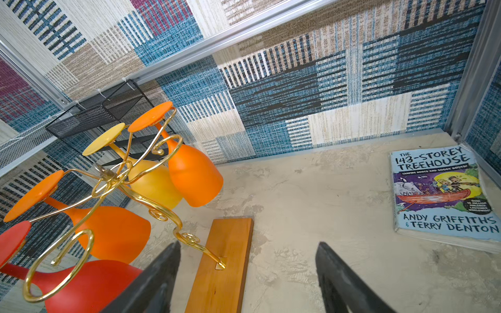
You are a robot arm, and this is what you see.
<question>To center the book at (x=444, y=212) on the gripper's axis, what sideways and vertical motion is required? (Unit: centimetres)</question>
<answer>Move the gripper 35.0 cm to the right and 13.8 cm down.</answer>
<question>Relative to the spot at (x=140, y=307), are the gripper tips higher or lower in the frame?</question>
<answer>The gripper tips are higher in the frame.</answer>
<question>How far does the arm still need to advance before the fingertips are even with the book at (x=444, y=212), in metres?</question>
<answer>About 0.179 m.</answer>
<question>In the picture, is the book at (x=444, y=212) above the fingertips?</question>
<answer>Yes.</answer>
